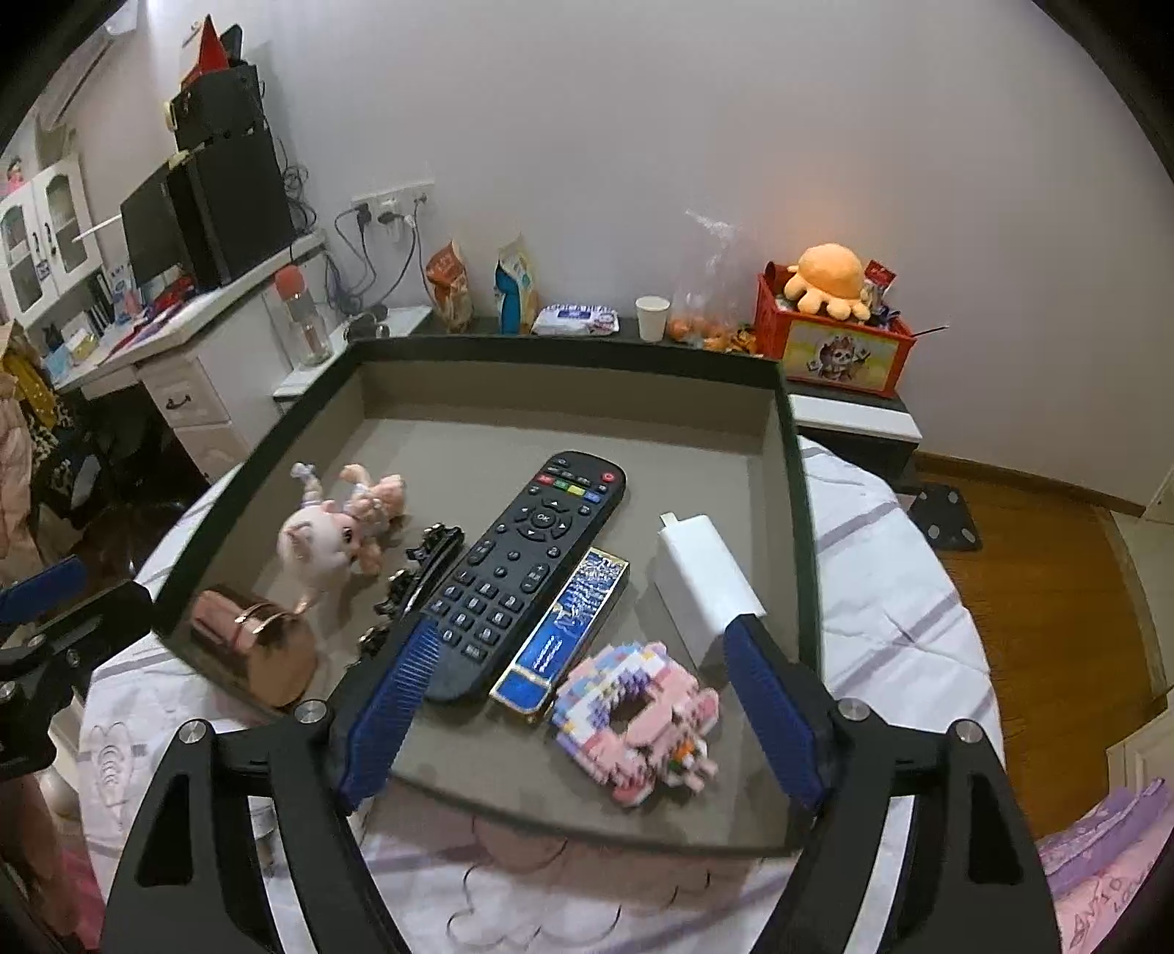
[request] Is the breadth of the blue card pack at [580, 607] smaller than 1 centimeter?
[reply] Nope.
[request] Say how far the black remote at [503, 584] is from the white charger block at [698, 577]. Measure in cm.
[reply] My estimate is 8.2 centimeters.
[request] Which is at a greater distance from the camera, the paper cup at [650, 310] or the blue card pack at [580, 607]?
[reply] Looks like the paper cup.
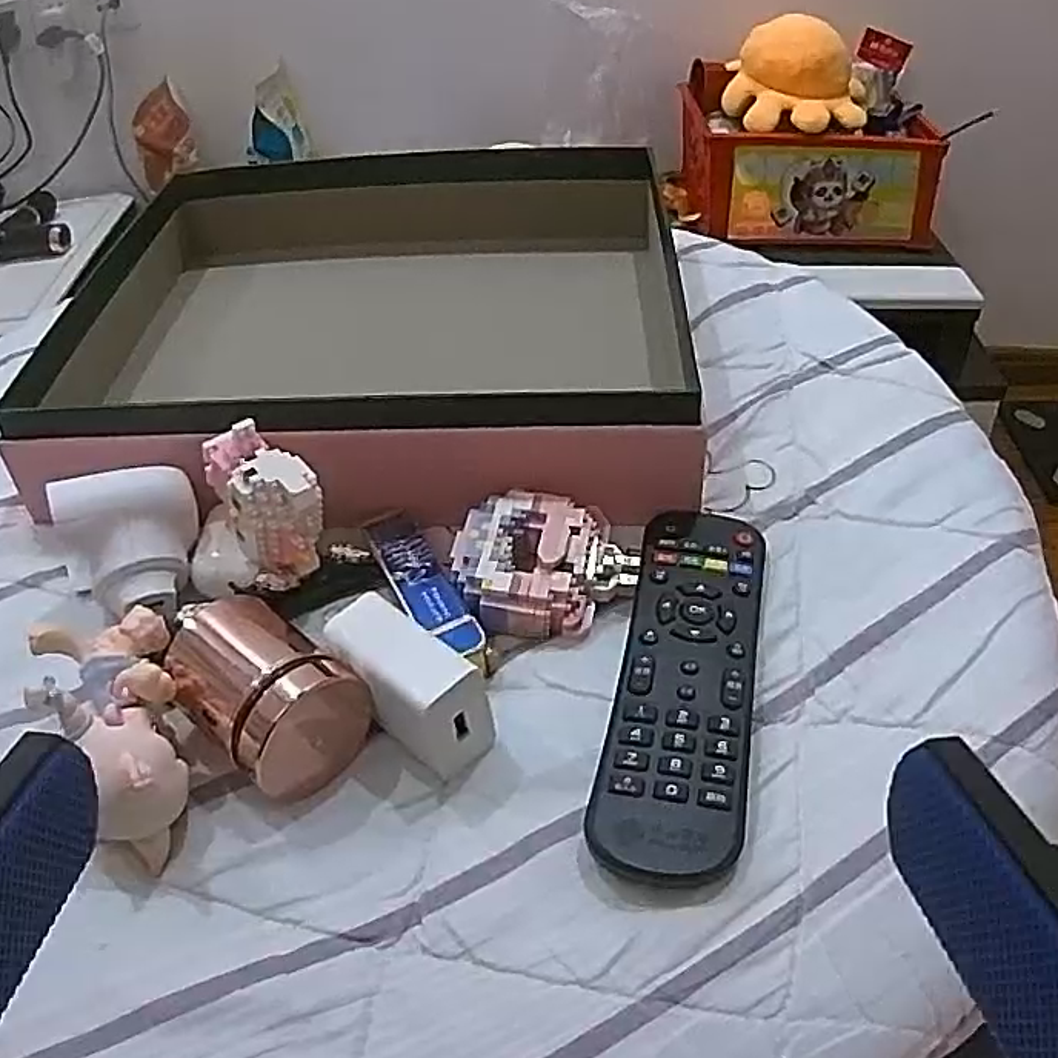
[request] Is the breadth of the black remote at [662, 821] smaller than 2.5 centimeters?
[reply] Nope.
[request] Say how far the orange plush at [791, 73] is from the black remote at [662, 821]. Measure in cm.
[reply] My estimate is 105.8 centimeters.
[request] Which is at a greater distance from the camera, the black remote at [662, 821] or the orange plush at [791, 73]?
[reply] Looks like the orange plush.
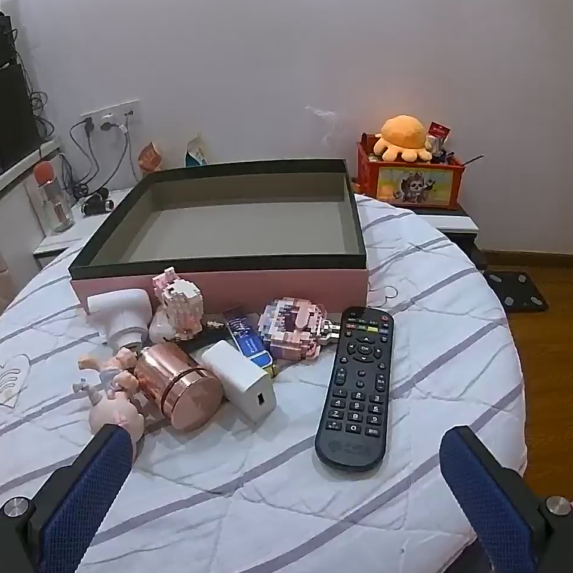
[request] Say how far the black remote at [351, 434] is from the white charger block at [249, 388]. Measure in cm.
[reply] My estimate is 7.1 centimeters.
